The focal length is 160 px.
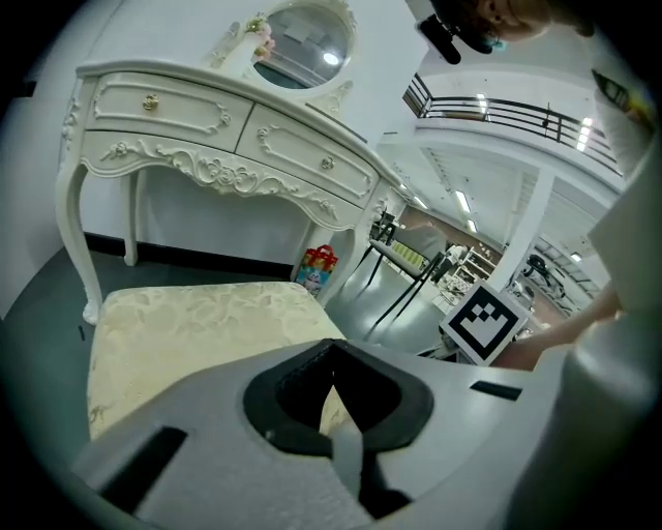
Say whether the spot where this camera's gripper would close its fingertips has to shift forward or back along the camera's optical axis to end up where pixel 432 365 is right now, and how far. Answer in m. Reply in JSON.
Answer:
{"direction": "back", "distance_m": 0.046}

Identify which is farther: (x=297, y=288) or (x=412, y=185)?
(x=412, y=185)

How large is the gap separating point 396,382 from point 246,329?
179mm

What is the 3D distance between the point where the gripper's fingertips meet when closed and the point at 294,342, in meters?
0.11

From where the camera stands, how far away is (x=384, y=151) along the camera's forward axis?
3.45 meters

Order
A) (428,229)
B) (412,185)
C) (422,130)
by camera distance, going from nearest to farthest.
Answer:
(428,229) < (422,130) < (412,185)

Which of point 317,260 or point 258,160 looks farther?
point 317,260

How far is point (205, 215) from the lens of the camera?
61.4 cm

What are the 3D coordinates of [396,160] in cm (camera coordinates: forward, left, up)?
(374.5, -188.1, 286.8)

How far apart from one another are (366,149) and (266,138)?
24.6 cm

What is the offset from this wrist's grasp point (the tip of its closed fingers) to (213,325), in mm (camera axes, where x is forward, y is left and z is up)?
(43, 146, -22)

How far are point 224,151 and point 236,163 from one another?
3.6 cm

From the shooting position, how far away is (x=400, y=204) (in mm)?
4465

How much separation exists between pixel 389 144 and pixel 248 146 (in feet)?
13.17

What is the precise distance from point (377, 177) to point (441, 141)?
2.89 meters

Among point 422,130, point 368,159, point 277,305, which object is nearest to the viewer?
point 277,305

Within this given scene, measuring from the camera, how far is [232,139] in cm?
24.3

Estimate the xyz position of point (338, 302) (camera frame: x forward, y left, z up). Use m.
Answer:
(1.097, -0.064, -0.288)

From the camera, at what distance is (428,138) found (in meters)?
2.08

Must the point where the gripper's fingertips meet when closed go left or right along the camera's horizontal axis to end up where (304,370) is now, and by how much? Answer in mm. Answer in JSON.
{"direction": "left", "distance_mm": 21}

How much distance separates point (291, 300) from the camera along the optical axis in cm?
25.7

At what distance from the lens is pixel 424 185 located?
3964 mm

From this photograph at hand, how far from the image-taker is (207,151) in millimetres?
229

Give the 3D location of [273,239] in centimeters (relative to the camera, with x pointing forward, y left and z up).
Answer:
(85.4, 32.0, 13.1)

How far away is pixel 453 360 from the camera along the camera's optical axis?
0.360 feet

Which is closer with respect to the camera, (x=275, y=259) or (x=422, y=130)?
(x=275, y=259)

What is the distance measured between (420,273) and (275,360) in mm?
1079
